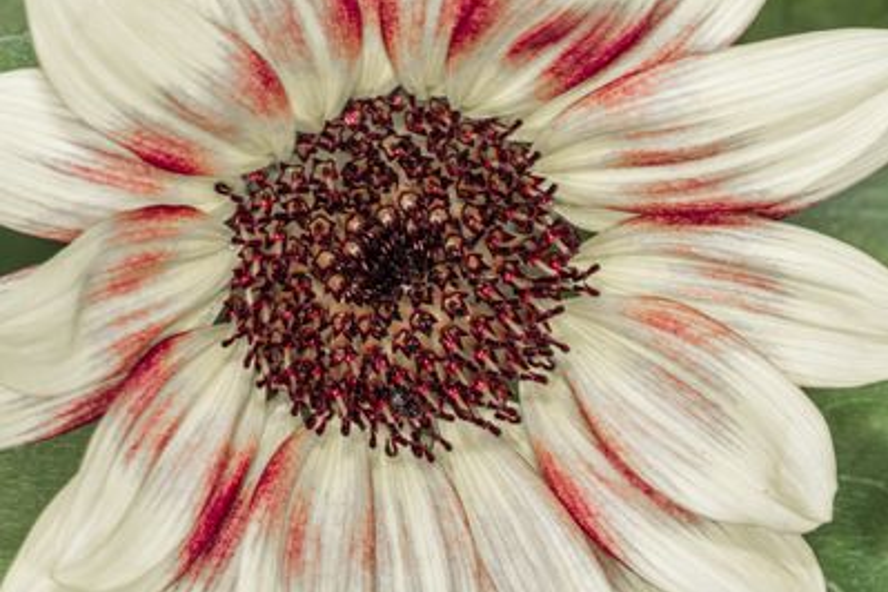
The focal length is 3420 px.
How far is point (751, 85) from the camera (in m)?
0.370
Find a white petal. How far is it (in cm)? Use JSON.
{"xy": [737, 125], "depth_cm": 37.2}
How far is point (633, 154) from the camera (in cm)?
38.2
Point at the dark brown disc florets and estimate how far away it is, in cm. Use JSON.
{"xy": [399, 274], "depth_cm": 40.9}
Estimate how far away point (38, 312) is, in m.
0.347
